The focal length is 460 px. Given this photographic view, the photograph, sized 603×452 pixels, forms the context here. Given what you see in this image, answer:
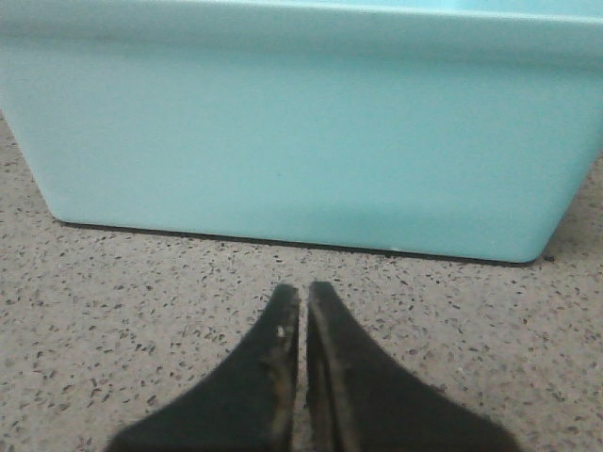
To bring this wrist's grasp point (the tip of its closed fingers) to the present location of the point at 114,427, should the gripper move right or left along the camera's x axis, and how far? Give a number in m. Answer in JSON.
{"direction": "left", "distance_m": 0.056}

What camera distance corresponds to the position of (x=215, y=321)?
0.17 m

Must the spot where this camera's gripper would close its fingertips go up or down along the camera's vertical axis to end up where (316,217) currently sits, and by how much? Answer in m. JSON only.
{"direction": "up", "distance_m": 0.029}

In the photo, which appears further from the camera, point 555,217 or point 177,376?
point 555,217

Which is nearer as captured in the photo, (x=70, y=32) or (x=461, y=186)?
(x=70, y=32)

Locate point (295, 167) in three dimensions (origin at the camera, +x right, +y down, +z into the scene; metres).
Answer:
(-0.003, -0.016, 0.179)

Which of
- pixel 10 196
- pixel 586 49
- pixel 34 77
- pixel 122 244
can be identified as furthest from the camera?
pixel 10 196

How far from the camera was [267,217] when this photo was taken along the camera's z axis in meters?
0.20

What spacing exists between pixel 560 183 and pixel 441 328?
6.9cm

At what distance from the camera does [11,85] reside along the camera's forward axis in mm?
170

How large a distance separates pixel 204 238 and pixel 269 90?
0.268 ft

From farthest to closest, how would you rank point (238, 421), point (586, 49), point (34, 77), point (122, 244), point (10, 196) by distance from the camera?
1. point (10, 196)
2. point (122, 244)
3. point (34, 77)
4. point (586, 49)
5. point (238, 421)

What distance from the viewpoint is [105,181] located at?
0.20 m

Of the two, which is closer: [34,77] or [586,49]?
[586,49]

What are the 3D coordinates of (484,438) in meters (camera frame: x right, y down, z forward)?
(0.021, 0.027, 0.054)

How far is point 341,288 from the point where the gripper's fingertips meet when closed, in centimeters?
7.5

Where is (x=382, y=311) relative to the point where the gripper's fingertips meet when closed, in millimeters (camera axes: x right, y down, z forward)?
(31, 7, 65)

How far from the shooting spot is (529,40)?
0.465ft

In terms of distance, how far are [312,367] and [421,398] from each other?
0.121 feet

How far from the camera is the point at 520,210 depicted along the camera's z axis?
18.1cm

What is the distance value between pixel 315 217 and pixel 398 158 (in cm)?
4.4

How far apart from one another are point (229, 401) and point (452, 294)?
0.483ft

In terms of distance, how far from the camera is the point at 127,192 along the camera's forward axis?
0.20 metres

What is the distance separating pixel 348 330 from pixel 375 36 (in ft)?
0.32

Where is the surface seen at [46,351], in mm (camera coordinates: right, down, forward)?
(-88, 50, 161)

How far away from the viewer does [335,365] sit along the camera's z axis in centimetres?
7.5

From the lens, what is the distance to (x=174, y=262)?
0.652 feet
